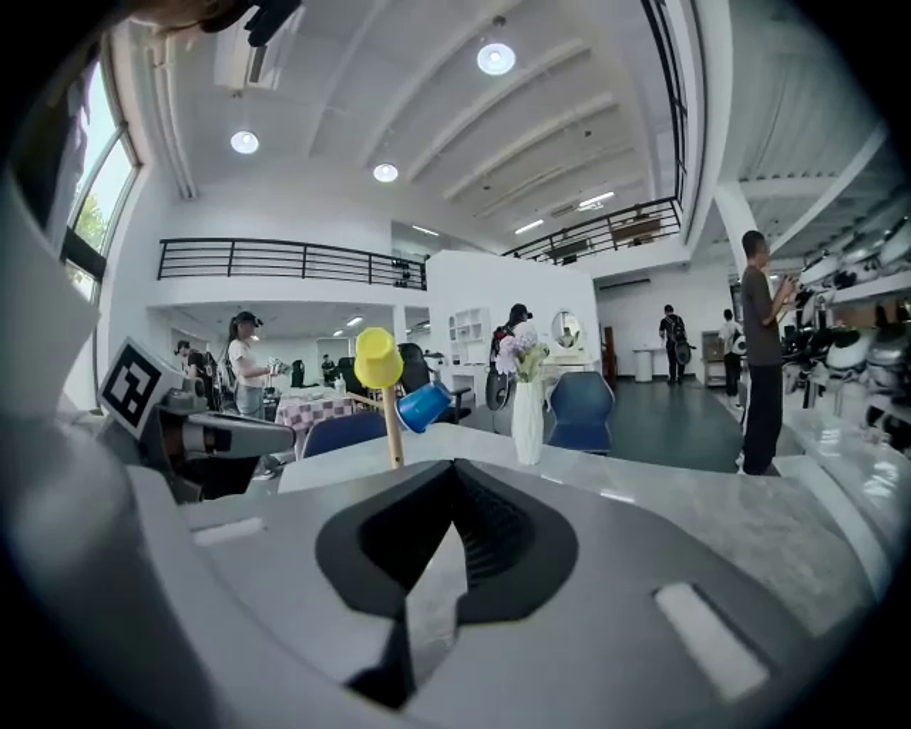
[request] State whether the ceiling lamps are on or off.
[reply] on
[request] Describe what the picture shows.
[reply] A fisheye view past a grey and black gripper shows a table with cups on a wooden stand and a vase of flowers, with several people standing in a large room behind it.
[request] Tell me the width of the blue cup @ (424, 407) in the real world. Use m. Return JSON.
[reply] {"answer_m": 0.089}
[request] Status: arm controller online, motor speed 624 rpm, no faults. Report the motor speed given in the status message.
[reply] 624 rpm
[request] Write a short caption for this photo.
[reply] A gripper's view of a tabletop in a busy, white-walled workspace.
